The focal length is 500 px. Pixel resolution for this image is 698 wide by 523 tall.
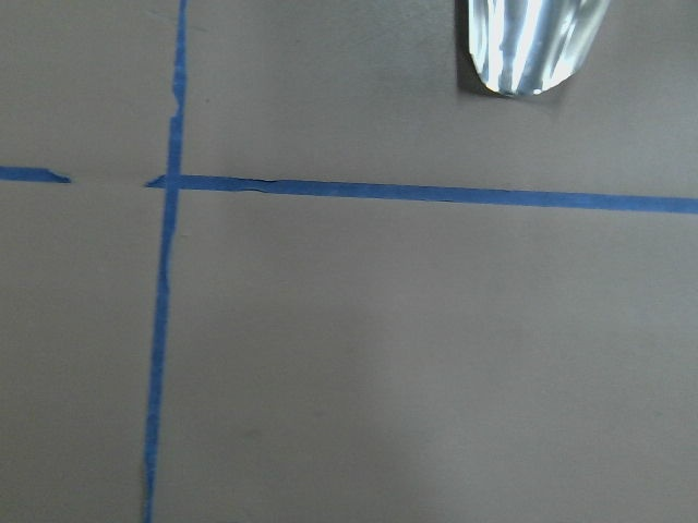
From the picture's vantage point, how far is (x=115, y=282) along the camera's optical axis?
14.02 inches

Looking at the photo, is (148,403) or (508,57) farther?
(148,403)

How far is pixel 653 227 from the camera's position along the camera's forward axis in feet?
1.106

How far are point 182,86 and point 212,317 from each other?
164mm

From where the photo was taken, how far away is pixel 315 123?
0.349 metres

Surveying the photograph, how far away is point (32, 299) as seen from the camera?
35.9cm

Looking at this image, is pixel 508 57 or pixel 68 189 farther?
pixel 68 189

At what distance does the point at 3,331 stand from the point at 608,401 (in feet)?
1.391

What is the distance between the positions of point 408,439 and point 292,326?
4.35 inches

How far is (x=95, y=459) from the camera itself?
35.6cm

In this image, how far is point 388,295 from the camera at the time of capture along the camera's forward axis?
0.346m

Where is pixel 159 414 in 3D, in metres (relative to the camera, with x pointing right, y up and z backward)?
(-0.134, -0.109, -0.354)

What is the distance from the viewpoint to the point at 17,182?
360 millimetres

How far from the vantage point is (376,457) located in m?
0.345

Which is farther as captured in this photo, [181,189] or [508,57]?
[181,189]

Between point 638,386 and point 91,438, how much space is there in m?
0.379

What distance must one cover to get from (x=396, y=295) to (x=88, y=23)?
0.957 ft

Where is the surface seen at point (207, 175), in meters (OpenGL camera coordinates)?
(-0.100, 0.059, -0.353)

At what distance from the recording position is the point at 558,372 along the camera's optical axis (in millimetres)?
339

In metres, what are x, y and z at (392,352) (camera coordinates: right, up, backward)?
(0.029, -0.064, -0.345)

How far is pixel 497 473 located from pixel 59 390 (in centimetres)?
31.1
